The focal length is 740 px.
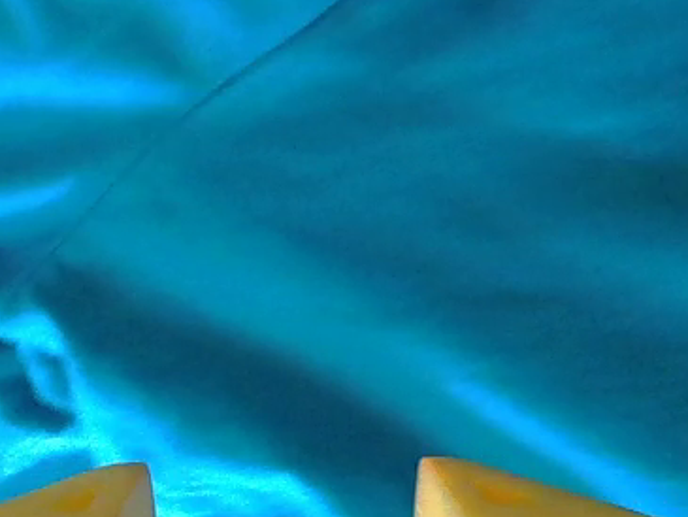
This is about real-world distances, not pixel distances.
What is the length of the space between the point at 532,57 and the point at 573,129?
0.013m

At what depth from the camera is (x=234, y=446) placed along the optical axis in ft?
0.526

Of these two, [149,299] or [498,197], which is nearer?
[498,197]

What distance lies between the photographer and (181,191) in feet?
0.488

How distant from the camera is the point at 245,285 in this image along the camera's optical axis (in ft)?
0.497

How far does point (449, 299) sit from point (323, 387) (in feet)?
0.109

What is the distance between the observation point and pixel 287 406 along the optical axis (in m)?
0.156

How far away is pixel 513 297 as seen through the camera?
0.449ft

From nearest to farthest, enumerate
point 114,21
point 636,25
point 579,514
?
point 579,514, point 636,25, point 114,21

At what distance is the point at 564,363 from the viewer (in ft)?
0.452

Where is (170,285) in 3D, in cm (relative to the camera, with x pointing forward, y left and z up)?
(15.6, 3.7, -0.6)

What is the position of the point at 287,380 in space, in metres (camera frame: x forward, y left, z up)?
(0.155, 0.012, -0.025)

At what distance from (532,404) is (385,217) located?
0.145 feet

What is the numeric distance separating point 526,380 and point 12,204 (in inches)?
4.55

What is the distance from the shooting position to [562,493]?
83 millimetres

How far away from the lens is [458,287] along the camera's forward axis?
0.139m

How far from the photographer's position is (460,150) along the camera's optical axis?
129 millimetres

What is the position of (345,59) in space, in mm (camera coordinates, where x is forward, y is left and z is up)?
(126, 0, 34)

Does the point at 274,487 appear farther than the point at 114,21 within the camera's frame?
Yes

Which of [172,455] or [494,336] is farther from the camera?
[172,455]

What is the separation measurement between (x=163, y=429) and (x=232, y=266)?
0.139 ft

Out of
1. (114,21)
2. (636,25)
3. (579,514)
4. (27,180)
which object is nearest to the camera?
(579,514)

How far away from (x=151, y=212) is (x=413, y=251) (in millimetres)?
56
